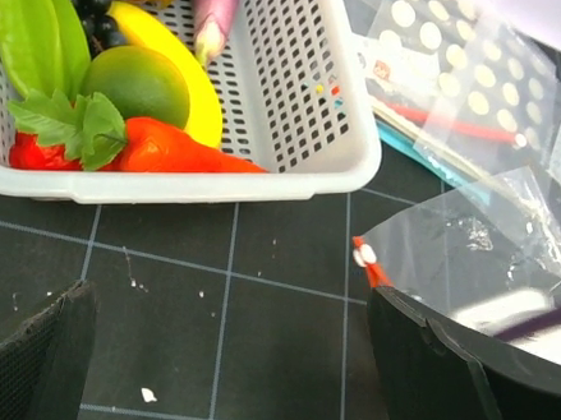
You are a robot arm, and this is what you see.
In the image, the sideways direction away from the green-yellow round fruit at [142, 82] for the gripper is right.
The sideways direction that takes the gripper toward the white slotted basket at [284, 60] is right.
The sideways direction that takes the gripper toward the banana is left.
